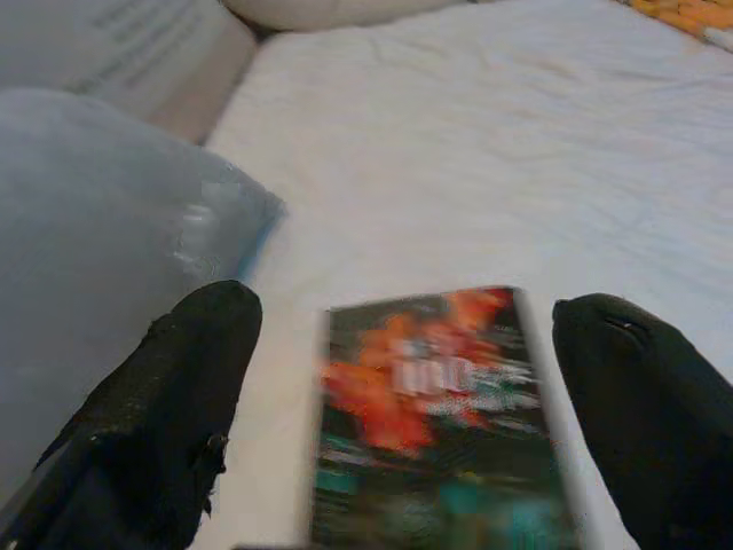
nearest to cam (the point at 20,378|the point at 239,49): the point at 20,378
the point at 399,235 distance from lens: 42cm
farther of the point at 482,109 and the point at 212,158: the point at 482,109
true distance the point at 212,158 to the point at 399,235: 17cm
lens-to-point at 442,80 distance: 69cm
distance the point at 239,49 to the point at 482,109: 47cm
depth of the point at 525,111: 58cm
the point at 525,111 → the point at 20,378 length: 57cm
